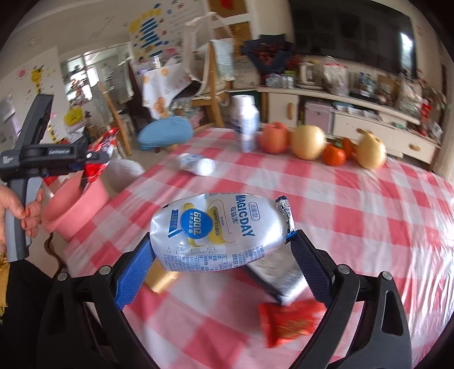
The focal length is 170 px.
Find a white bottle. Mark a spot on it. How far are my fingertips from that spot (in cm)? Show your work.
Where the fingertips would meet: at (226, 233), depth: about 12.9 cm
White bottle: at (245, 124), depth: about 36.8 cm
Ahead = object depth - fingertip depth = 36.8 - 12.9 = 23.9 cm
Right of the fingertips: about 4.5 cm
Down from the fingertips: about -17.1 cm
Total distance = sqrt(ahead^2 + right^2 + down^2) = sqrt(23.9^2 + 4.5^2 + (-17.1)^2) = 29.7 cm
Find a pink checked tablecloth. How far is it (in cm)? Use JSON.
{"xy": [355, 227], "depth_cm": 20.5}
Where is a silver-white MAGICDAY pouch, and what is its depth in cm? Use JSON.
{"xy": [218, 230], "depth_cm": 10.5}
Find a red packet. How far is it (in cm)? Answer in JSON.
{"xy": [95, 171], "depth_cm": 19.5}
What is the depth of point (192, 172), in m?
0.358
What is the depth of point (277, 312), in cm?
13.2
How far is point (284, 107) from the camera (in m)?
1.236
